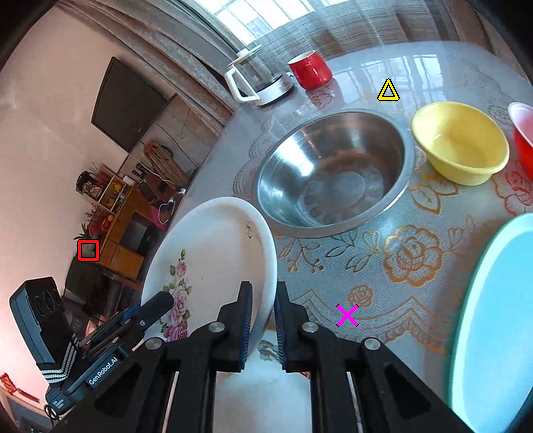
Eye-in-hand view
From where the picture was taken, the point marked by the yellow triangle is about 249 millimetres away.
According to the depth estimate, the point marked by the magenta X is 154 millimetres from the camera.
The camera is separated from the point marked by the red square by 2038 millimetres.
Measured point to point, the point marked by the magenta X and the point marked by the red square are 3090 millimetres apart.
